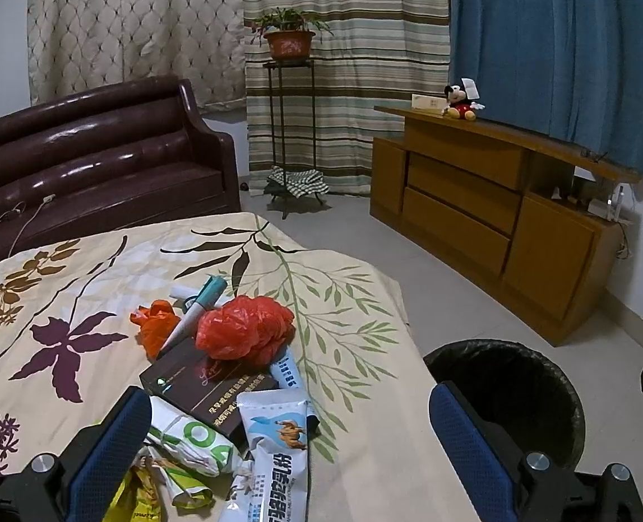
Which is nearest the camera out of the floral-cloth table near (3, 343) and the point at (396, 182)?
It's the floral-cloth table near (3, 343).
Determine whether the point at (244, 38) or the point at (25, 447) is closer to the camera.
It looks like the point at (25, 447) is nearer.
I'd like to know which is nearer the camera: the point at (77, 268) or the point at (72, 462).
That would be the point at (72, 462).
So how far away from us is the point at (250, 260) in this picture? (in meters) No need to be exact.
The depth is 0.42 m.
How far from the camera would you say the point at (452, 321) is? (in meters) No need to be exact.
The camera is 1.24 m from the point at (452, 321).
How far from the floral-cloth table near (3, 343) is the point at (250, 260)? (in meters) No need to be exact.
About 0.32 m.
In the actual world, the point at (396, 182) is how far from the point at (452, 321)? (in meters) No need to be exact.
Around 0.86 m.
